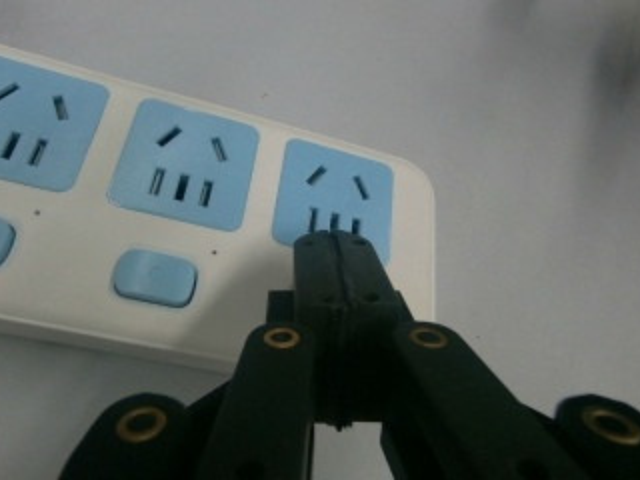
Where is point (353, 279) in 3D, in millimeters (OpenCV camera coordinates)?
(6, 8, 85)

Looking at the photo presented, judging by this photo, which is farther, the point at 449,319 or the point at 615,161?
the point at 615,161

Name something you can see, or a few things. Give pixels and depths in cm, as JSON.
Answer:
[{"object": "strip", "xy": [165, 181], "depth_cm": 11.1}]

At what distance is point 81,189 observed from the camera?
103 mm

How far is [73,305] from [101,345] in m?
0.012

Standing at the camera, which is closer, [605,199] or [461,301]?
[461,301]

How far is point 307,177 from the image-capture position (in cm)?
12.4

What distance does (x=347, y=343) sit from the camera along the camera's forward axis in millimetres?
77

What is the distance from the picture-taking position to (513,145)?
202mm

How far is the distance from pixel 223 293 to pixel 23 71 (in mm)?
81

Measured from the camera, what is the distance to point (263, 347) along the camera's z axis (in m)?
0.067

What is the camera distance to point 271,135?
126 mm

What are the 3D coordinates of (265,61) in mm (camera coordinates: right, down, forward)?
(-23, -73, 176)

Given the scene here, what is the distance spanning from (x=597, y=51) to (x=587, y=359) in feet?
0.591

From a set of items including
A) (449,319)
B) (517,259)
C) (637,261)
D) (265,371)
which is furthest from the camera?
(637,261)

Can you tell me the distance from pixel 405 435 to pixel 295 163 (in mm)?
80

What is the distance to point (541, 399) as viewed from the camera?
0.157 metres

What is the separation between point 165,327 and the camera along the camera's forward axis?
98 millimetres
